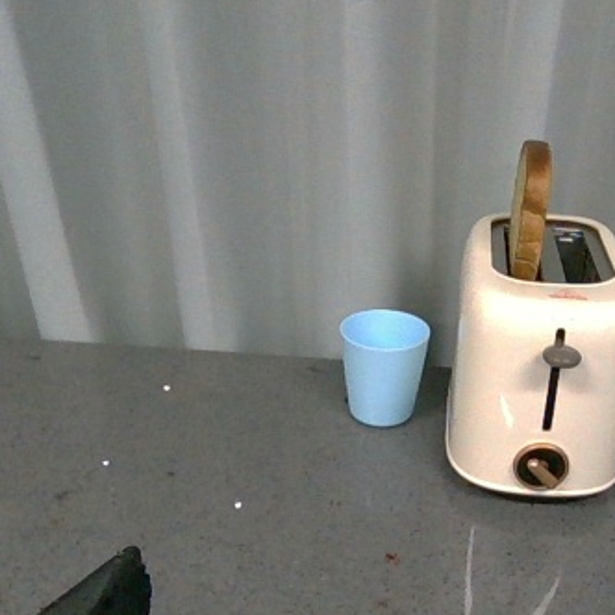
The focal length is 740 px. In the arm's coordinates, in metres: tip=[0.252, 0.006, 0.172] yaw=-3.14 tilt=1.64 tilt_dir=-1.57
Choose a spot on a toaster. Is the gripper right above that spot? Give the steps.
Toaster: at (547, 345)
Where the gripper would land: below the image
Gap right in the image ≈ 0.103 m
Gap up in the image ≈ 0.378 m
Image right, in the arm's axes = (cos(yaw), sin(yaw)) = (cos(-3.14), sin(-3.14)) = (-1.000, -0.002)
Image up, in the arm's axes = (-sin(yaw), cos(yaw)) = (0.002, -1.000)
Move = gap right × image right + gap up × image up = 0.103 × (-1.000, -0.002) + 0.378 × (0.002, -1.000) = (-0.102, -0.378) m
Target = tip + move = (0.252, 0.006) + (-0.102, -0.378) = (0.150, -0.372) m
Distance to move = √((-0.102)² + (-0.378)²) = 0.392 m
Lined up (within 0.02 m)? 0.392 ≥ 0.02, so no
